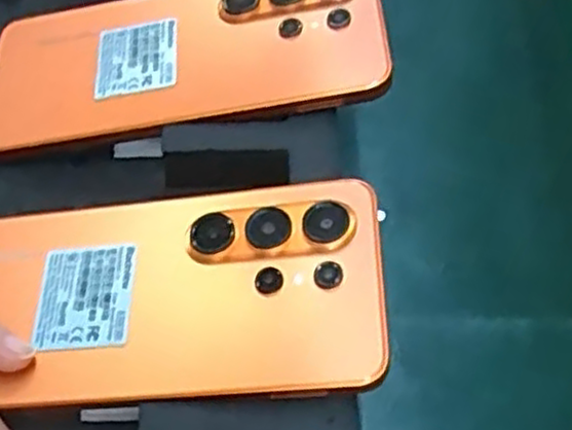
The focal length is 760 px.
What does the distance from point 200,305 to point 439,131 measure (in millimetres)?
223

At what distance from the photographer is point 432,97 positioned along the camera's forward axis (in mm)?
442

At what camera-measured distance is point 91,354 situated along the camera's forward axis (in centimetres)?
24.8

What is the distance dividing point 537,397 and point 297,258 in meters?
0.155

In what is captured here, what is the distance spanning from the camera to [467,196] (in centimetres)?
40.6

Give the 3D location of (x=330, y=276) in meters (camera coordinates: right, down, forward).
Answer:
(0.014, 0.020, 0.249)

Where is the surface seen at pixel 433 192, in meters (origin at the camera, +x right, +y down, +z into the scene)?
(0.078, -0.011, 0.405)

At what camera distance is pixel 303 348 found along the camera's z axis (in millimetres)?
236

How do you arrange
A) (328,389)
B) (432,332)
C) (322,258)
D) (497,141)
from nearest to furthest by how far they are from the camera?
(328,389) → (322,258) → (432,332) → (497,141)

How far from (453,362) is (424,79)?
0.178m

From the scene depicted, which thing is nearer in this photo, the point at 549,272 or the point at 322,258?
the point at 322,258

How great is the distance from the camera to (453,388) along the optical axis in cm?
34.1

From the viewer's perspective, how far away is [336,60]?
0.306m

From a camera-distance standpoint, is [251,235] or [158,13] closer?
[251,235]

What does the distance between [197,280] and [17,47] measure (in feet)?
0.509

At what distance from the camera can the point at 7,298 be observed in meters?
0.283

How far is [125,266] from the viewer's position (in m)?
0.265

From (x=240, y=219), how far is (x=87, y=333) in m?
0.066

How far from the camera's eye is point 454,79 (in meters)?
0.450

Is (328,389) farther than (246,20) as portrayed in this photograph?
No

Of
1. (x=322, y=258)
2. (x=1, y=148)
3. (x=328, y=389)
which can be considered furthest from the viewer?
(x=1, y=148)

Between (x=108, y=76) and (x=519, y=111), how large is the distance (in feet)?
0.782

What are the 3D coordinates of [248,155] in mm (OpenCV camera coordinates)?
(-15, -23, 299)
